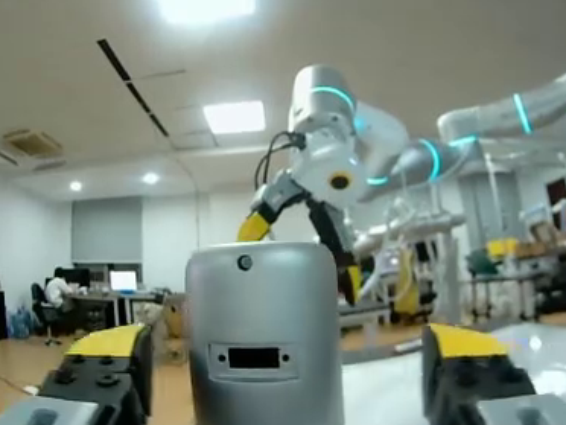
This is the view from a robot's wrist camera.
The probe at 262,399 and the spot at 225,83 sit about 2.9 m from each other.
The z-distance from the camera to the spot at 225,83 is 2.7 m.
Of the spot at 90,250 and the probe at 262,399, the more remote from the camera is the spot at 90,250.
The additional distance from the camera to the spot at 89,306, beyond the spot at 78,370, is 4.2 m.
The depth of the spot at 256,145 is 4.1 m.
